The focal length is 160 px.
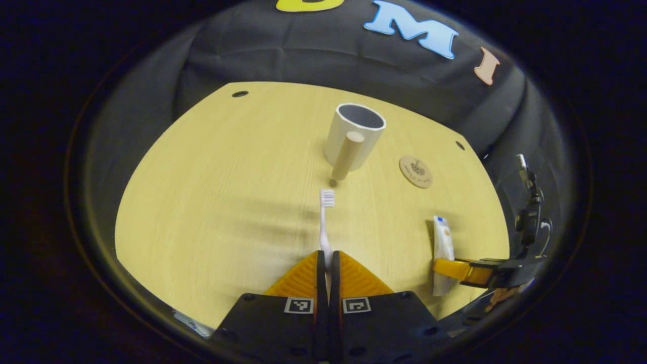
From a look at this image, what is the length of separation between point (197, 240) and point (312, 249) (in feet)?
0.575

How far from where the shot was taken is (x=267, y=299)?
0.063m

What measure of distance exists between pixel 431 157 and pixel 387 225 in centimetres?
28.6

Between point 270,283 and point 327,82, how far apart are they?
711 millimetres

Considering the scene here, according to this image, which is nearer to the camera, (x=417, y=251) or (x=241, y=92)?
(x=417, y=251)

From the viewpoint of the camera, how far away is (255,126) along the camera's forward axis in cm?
33.1

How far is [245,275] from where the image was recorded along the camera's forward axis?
0.164 metres

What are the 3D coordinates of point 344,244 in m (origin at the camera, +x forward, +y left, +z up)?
(0.213, -0.030, -0.095)

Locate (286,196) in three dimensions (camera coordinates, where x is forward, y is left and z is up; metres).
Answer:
(0.243, 0.056, -0.020)

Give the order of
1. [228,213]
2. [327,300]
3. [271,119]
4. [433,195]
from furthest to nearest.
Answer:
[271,119] → [433,195] → [228,213] → [327,300]

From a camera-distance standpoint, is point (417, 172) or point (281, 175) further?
point (417, 172)

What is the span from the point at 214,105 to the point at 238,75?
28.1cm

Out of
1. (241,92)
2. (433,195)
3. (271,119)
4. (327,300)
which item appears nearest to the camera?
(327,300)

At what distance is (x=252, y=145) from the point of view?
0.968 ft

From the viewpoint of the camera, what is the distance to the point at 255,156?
0.280 meters

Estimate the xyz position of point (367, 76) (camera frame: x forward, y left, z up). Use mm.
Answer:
(470, -170, 474)

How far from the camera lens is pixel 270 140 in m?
0.310

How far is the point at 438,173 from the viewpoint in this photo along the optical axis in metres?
0.340

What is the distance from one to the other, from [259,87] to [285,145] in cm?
42.0

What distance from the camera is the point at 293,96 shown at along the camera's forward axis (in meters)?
0.449

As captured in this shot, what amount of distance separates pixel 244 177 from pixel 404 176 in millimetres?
310

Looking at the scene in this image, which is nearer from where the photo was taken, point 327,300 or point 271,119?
point 327,300

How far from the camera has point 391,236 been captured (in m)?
0.228
